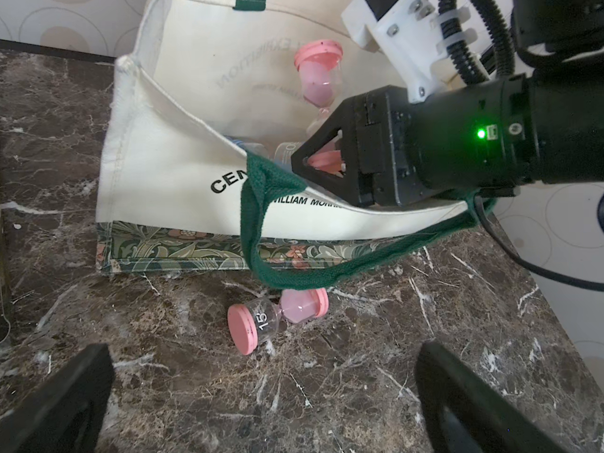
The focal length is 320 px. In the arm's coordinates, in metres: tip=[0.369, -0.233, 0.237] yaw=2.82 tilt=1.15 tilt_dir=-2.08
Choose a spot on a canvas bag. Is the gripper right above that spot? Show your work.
Canvas bag: pixel (205, 83)
Spot straight below the gripper: (155, 410)
Gap right in the image ≈ -0.018 m (as if seen from straight overhead; perspective puts the point's pixel right of the landing spot)
Gap up in the image ≈ 0.225 m
Image right, in the arm's axes = (cos(yaw), sin(yaw)) = (cos(2.82), sin(2.82)) = (-0.949, 0.316)
Image up, in the arm's axes = (-sin(yaw), cos(yaw)) = (-0.316, -0.949)
Move = gap right * image right + gap up * image up = -0.018 * (-0.949, 0.316) + 0.225 * (-0.316, -0.949) = (-0.054, -0.219) m
New position = tip + move = (0.369, -0.233) + (-0.054, -0.219) = (0.315, -0.452) m
Distance to move = sqrt((-0.054)^2 + (-0.219)^2) = 0.226 m
Lined up (within 0.02 m)? 0.226 >= 0.02, so no
